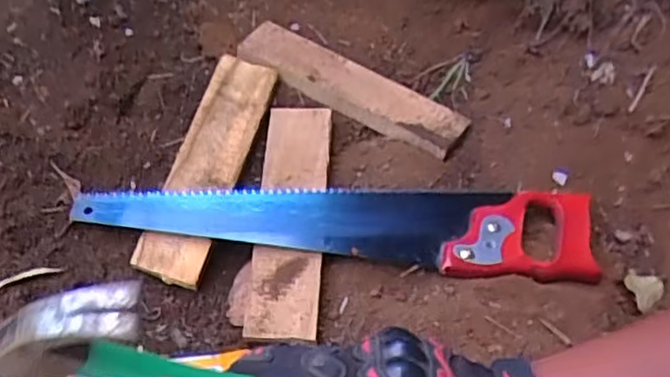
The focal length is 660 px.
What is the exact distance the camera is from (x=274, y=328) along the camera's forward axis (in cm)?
54.7

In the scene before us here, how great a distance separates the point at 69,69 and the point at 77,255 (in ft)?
0.802

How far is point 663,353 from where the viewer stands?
39.7cm

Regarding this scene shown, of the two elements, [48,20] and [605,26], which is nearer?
[605,26]

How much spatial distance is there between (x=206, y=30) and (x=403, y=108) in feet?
0.789

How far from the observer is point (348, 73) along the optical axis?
70.2 centimetres

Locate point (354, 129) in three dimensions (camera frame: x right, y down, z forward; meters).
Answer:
(0.019, -0.059, 0.676)

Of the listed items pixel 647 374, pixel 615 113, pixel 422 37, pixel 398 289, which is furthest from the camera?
pixel 422 37

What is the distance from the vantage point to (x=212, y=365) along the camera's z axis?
0.524 metres

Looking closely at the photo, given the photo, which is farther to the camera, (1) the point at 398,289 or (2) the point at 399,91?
(2) the point at 399,91

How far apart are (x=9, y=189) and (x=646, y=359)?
0.551m

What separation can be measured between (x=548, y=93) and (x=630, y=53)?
0.272ft

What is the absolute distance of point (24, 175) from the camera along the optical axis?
0.637 meters

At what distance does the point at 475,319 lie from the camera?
55.4 cm

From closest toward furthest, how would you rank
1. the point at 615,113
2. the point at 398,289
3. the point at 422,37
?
the point at 398,289 → the point at 615,113 → the point at 422,37

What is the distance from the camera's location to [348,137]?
0.673 metres

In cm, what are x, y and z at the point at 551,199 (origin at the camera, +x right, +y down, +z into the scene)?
(19.7, 1.1, 62.0)

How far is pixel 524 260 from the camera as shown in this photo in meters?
0.575

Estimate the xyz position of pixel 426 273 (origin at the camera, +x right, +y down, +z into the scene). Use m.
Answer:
(0.079, 0.074, 0.577)

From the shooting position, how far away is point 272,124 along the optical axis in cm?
65.9

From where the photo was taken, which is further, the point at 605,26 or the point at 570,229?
the point at 605,26

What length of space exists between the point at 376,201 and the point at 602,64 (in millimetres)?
265

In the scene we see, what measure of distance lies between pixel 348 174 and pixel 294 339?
18.2cm
